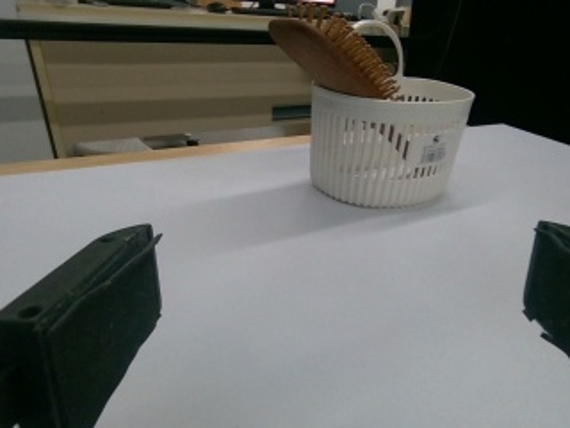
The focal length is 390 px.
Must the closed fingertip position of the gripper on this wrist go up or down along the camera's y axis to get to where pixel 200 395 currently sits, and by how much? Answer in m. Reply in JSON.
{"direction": "down", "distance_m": 0.077}

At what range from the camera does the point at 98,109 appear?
1339mm

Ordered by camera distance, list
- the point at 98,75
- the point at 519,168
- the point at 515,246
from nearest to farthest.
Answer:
the point at 515,246
the point at 519,168
the point at 98,75

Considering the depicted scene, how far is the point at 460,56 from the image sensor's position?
142.6 cm

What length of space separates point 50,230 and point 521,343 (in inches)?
13.07

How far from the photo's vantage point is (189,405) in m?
0.177

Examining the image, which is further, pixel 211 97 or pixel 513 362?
pixel 211 97

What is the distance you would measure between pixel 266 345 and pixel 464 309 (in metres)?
0.128

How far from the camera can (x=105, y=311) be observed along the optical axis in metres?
0.070

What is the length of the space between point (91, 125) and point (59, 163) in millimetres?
994

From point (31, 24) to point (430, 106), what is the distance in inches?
38.72

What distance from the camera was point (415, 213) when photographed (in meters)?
0.357

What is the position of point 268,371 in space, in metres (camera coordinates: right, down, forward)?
(-0.008, 0.079, 0.194)

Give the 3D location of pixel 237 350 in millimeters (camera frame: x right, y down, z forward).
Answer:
(-25, 72, 206)

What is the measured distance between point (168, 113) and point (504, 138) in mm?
1179

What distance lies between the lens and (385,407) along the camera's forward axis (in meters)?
0.178

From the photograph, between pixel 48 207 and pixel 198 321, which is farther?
pixel 48 207

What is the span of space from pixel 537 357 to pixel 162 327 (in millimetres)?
209

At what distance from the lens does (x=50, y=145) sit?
1292 millimetres

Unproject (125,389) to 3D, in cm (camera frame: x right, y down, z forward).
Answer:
(-7.4, 8.2, 18.2)

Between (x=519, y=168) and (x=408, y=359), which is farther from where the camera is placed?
(x=519, y=168)

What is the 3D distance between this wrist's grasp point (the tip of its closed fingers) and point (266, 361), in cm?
11.3

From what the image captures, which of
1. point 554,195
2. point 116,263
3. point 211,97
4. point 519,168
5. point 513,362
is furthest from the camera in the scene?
point 211,97

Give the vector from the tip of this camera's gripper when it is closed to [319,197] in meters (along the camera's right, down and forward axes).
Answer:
(0.020, -0.024, 0.265)

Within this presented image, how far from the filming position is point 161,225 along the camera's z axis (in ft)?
1.036

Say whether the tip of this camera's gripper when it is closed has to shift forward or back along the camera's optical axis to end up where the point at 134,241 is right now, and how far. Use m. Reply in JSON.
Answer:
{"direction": "back", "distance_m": 0.030}

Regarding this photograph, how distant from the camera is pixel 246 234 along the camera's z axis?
12.24 inches
